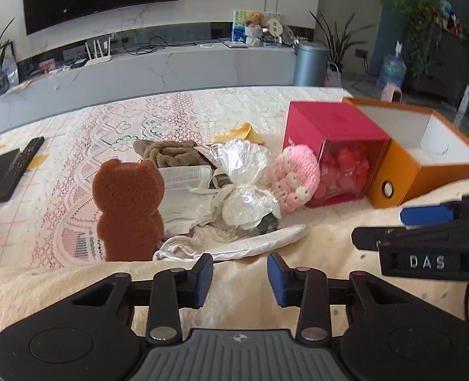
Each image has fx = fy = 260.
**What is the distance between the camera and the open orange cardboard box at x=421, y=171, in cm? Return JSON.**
{"answer_cm": 27.2}

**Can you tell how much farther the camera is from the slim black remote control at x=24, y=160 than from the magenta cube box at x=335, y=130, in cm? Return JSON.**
{"answer_cm": 10.7}

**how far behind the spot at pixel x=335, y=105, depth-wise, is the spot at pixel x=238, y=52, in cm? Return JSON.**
{"answer_cm": 130.2}

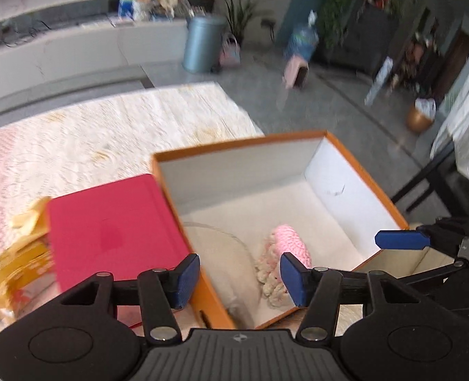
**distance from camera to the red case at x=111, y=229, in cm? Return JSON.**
{"answer_cm": 19.1}

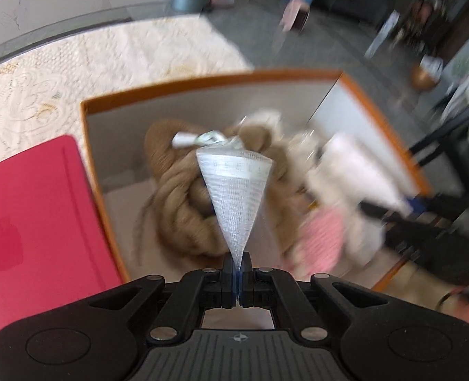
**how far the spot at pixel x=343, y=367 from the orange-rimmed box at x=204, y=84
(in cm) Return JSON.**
{"answer_cm": 20.7}

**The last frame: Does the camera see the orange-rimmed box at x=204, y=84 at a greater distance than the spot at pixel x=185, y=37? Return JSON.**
{"answer": false}

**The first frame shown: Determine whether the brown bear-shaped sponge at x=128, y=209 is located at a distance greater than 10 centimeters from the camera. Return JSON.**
{"answer": true}

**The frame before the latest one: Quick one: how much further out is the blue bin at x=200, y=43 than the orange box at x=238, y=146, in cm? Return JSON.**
{"answer_cm": 113.1}

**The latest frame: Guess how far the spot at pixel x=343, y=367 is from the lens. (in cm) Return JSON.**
{"answer_cm": 4.5}

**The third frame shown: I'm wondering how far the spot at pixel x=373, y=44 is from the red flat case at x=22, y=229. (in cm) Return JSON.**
{"answer_cm": 293.9}

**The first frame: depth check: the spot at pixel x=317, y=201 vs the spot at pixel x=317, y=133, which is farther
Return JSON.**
{"answer": "spot at pixel x=317, y=201"}

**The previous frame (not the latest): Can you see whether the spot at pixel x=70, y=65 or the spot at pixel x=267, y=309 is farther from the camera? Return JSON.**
{"answer": "spot at pixel x=70, y=65"}

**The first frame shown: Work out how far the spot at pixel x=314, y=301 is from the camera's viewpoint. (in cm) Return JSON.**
{"answer_cm": 7.6}

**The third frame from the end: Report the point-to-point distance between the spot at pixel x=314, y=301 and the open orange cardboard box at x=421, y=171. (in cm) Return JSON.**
{"answer_cm": 30.1}

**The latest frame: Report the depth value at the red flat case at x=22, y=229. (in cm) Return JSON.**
{"answer_cm": 9.7}

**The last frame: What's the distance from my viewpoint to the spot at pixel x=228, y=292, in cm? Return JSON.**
{"answer_cm": 9.4}

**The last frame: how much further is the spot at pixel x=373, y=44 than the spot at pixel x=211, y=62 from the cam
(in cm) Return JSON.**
{"answer_cm": 168.4}

